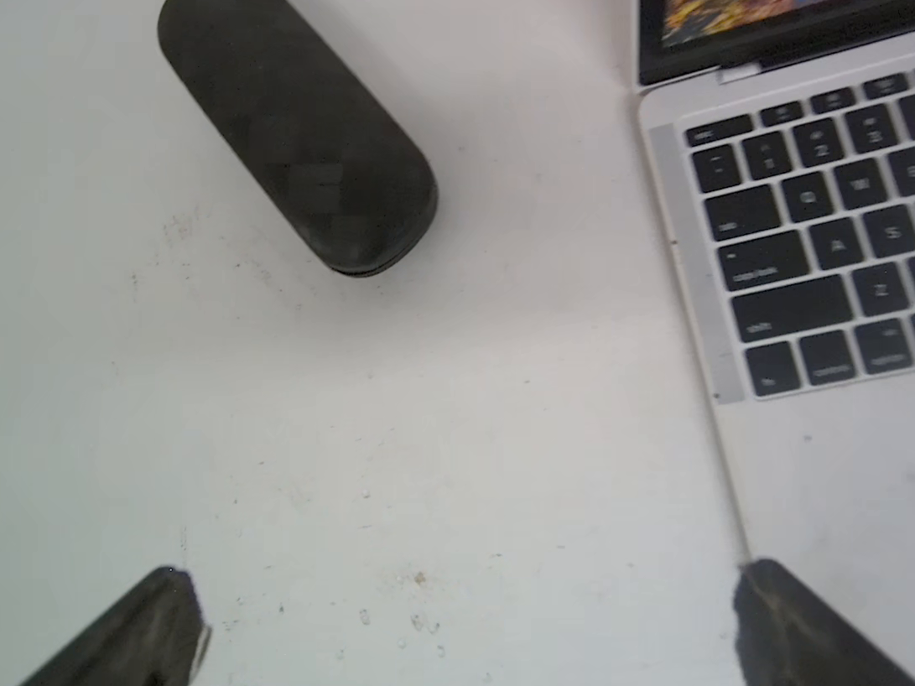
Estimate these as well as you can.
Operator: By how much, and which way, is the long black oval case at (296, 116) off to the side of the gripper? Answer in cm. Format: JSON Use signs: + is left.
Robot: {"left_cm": 7}
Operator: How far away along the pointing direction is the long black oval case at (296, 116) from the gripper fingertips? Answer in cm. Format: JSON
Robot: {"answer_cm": 17}
